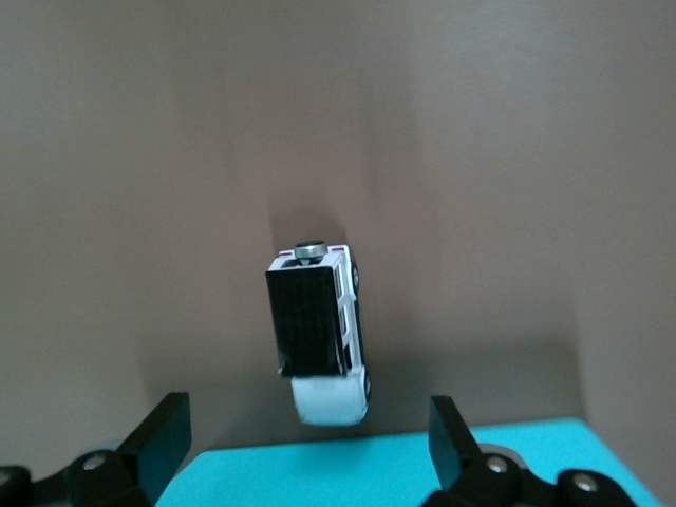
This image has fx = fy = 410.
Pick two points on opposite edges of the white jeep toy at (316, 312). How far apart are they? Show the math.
Actual span ≈ 10.2 cm
Opposite edges: (307, 242), (333, 425)
Span in the image = sqrt((333 - 307)^2 + (425 - 242)^2) = 185 px
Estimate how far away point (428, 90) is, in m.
0.23
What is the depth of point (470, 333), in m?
0.25
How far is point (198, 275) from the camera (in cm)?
26.4
